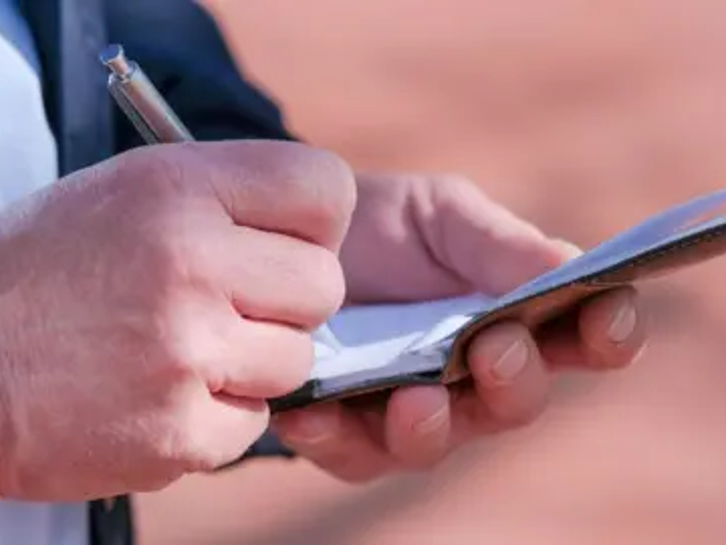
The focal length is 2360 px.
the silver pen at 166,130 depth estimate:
650 mm
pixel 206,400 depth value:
621 mm
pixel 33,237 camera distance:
599 mm
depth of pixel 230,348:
623 mm
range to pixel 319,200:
627 mm
